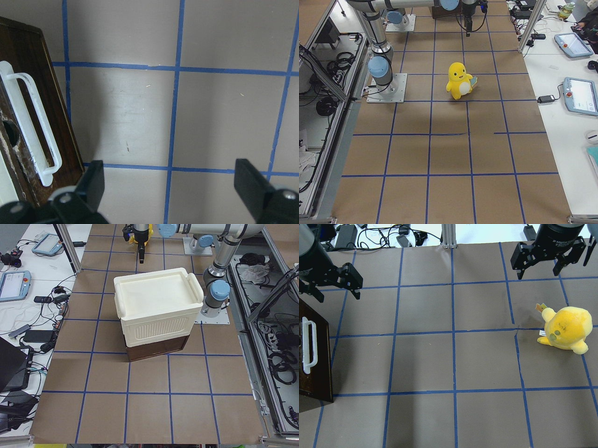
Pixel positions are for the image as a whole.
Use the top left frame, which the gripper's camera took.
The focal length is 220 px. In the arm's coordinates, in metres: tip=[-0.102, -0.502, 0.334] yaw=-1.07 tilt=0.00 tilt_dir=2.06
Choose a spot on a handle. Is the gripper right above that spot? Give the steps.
Handle: at (43, 116)
Where the gripper would land: (162, 98)
Offset right in the image ≈ -0.181 m
Offset up in the image ≈ -0.002 m
Image right, in the arm's axes = (cos(yaw), sin(yaw)) = (cos(-1.07), sin(-1.07)) = (0.480, -0.877)
Image up, in the arm's axes = (-sin(yaw), cos(yaw)) = (0.877, 0.480)
Move = offset right × image right + offset up × image up = -0.181 × (0.480, -0.877) + (-0.002) × (0.877, 0.480) = (-0.089, 0.158) m
Target = tip + move = (-0.102, -0.502) + (-0.089, 0.158) = (-0.191, -0.344) m
Length of the move = √((-0.089)² + 0.158²) = 0.181 m
Lined up (within 0.02 m)? 0.181 ≥ 0.02, so no
